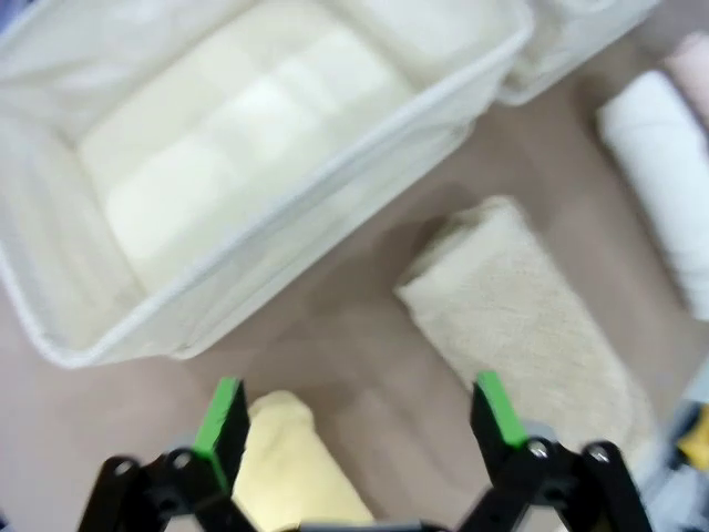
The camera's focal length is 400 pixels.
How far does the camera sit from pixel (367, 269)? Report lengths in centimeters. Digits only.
28.0
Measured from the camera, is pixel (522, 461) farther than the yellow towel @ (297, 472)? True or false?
False
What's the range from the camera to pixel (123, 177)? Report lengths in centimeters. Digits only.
27.6
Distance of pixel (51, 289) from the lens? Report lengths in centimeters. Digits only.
16.3
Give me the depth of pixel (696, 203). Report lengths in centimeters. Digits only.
22.9
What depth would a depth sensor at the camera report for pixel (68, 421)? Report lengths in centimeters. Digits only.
25.7
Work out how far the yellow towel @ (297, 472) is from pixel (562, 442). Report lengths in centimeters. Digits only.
15.5
